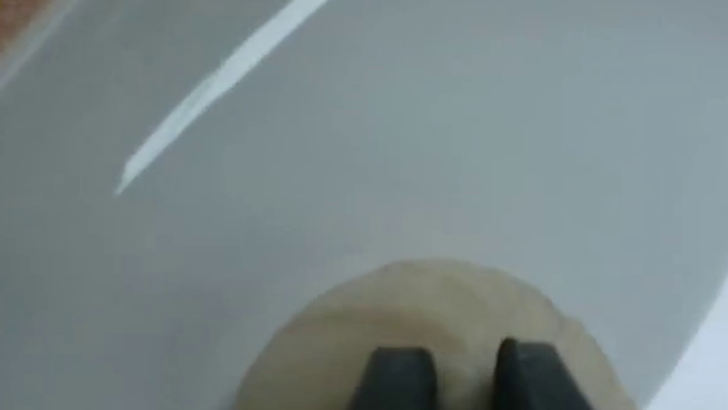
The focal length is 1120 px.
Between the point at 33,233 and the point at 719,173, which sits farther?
the point at 719,173

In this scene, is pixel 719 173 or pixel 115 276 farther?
pixel 719 173

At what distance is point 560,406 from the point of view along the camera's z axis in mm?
101

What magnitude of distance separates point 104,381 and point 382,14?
0.055m

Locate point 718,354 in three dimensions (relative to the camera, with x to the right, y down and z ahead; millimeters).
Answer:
(49, 21, 157)

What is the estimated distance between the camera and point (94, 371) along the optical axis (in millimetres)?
129

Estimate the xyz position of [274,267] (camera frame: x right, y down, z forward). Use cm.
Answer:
(-1.1, 0.7, 13.6)

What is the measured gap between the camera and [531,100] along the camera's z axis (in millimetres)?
148

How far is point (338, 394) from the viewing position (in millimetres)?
123

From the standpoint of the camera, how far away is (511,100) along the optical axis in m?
0.147

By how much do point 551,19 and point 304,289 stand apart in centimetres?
4.9

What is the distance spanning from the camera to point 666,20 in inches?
6.12

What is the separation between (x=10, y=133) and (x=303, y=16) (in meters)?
0.037

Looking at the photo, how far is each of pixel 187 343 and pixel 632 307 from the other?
6.0 centimetres

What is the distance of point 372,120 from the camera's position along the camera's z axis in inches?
5.55

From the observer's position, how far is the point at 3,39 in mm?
128

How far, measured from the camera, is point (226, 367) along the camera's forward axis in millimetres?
134

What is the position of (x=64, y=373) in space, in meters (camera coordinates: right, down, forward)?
(-0.033, 0.019, 0.128)
